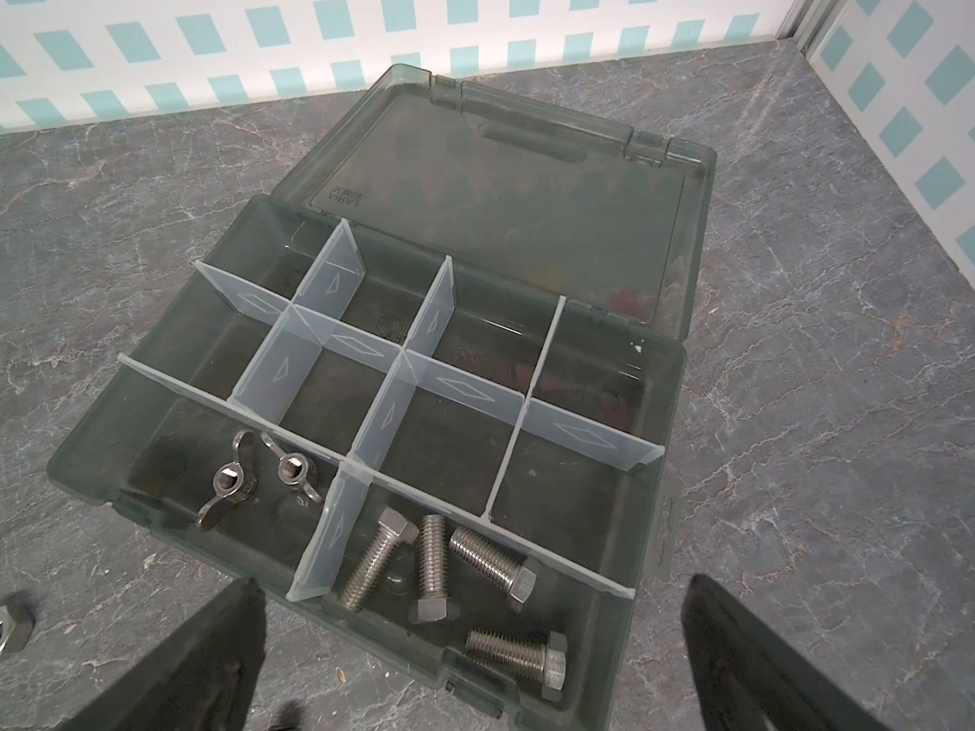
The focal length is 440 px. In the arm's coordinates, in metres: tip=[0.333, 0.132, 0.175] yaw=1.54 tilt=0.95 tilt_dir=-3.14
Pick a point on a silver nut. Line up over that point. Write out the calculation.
Silver nut: pixel (0, 633)
Where the gripper would land: (480, 604)
Error right in the image ≈ -0.257 m
Error up in the image ≈ -0.012 m
Image right, in the arm's axes = (cos(yaw), sin(yaw)) = (cos(1.54), sin(1.54)) = (0.031, 1.000)
Image up, in the arm's axes = (-sin(yaw), cos(yaw)) = (-1.000, 0.031)
Move = error right × image right + error up × image up = -0.257 × (0.031, 1.000) + (-0.012) × (-1.000, 0.031) = (0.004, -0.257) m
Goal = tip + move = (0.333, 0.132) + (0.004, -0.257) = (0.337, -0.125) m
Distance to move = √(0.004² + (-0.257)²) = 0.257 m
Lined up already (within 0.02 m)? 0.257 ≥ 0.02, so no
